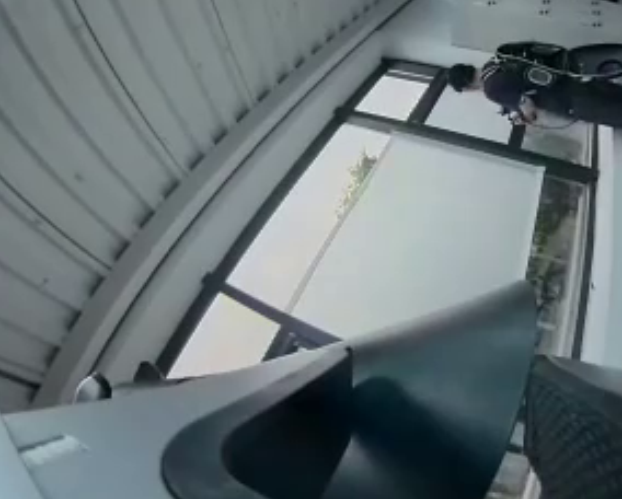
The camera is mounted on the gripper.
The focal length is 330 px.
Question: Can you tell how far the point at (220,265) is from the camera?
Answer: 2.189 metres.

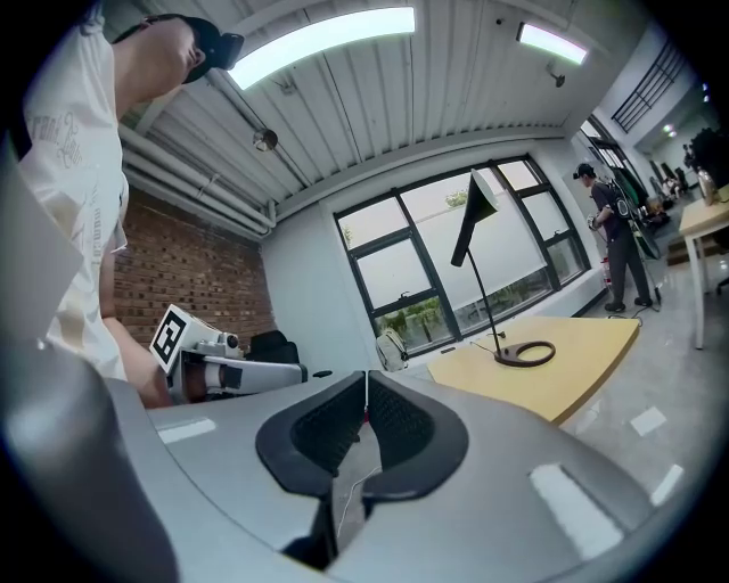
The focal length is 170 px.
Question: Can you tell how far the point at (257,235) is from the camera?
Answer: 2.014 metres.

